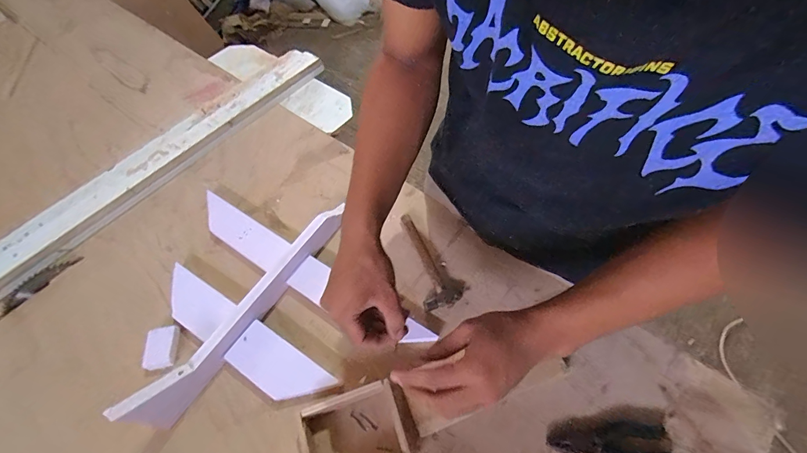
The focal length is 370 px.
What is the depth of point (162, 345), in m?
0.58
